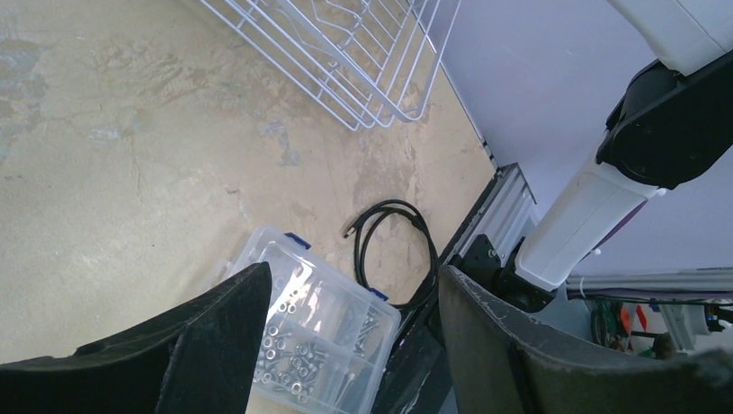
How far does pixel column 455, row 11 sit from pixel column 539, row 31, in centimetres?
14.0 cm
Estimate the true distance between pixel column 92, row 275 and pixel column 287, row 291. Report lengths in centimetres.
16.3 cm
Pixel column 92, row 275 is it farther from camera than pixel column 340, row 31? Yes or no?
no
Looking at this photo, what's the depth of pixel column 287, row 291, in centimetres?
38.8 cm
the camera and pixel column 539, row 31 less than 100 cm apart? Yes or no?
yes
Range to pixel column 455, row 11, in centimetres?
64.0 cm
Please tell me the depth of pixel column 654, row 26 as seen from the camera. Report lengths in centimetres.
24.9 cm
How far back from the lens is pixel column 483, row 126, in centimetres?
74.7 cm
